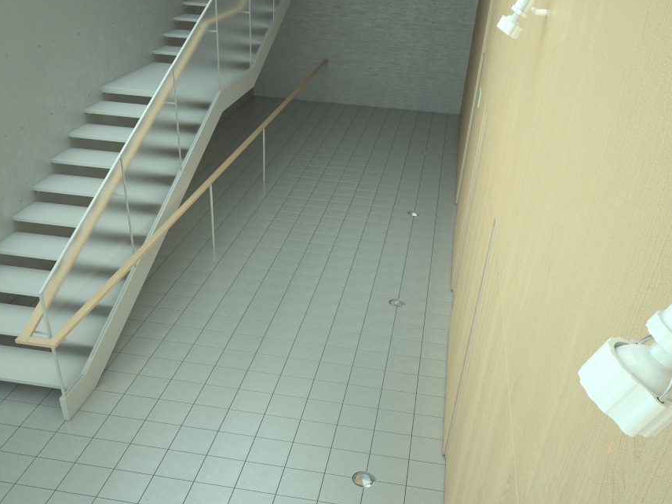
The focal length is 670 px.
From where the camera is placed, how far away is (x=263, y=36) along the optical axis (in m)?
11.0

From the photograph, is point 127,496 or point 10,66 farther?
point 10,66

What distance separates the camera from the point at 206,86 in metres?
8.59

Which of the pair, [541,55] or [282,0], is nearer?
[541,55]

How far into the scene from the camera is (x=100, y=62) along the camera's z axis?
923 cm

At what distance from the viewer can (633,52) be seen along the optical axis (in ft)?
5.85

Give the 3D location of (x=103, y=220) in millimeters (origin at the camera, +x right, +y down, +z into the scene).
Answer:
(-2010, -259, 6007)

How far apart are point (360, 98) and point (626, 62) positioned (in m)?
14.9

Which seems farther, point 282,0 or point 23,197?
point 282,0

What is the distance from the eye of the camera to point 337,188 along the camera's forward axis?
37.0 ft

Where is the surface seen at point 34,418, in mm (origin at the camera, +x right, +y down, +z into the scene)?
(-2552, 1362, 5422)

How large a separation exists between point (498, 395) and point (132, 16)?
8.85 m

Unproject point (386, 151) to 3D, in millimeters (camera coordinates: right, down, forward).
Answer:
(926, -1763, 13336)

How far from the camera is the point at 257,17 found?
35.0 ft

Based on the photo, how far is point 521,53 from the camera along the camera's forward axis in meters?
4.50

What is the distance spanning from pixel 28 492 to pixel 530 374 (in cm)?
399

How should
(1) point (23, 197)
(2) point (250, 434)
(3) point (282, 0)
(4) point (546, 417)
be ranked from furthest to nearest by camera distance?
(3) point (282, 0) → (1) point (23, 197) → (2) point (250, 434) → (4) point (546, 417)

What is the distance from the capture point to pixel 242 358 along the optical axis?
6.49 meters

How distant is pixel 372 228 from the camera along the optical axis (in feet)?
32.2

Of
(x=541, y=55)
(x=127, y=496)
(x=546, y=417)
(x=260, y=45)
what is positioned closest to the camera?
(x=546, y=417)

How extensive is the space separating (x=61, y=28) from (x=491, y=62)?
470 centimetres

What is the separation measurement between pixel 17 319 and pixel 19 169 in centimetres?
189

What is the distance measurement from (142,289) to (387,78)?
10.0 m
